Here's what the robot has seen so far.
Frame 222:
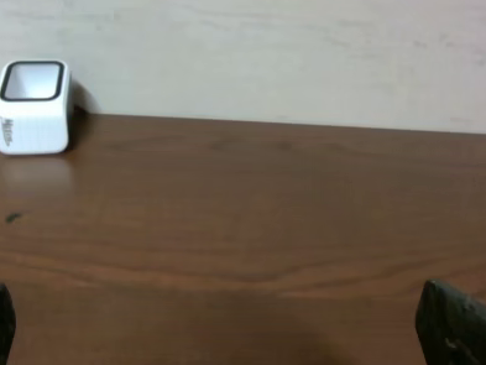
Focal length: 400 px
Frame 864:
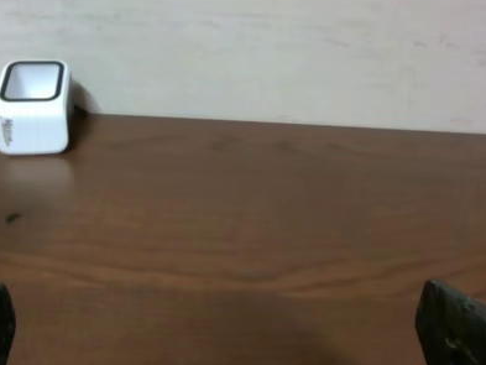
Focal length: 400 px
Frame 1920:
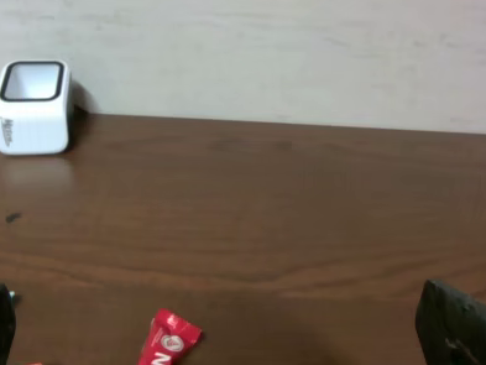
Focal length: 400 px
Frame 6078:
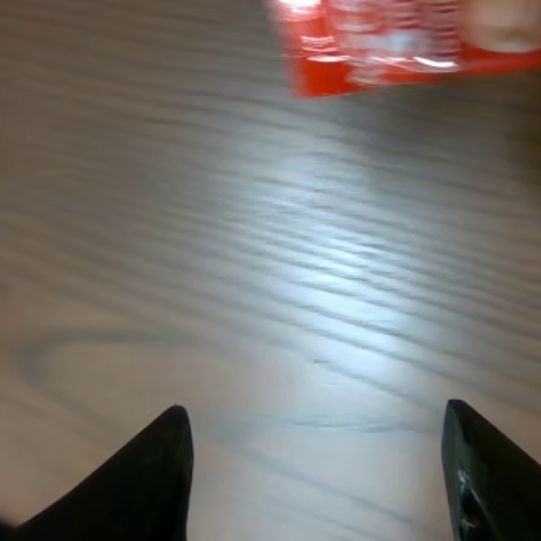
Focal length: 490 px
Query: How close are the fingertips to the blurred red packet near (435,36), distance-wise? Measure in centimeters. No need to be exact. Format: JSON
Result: {"result_cm": 9}
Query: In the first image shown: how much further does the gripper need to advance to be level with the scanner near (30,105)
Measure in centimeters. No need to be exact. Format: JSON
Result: {"result_cm": 38}
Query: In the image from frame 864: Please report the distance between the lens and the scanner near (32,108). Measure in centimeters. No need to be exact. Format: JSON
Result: {"result_cm": 46}
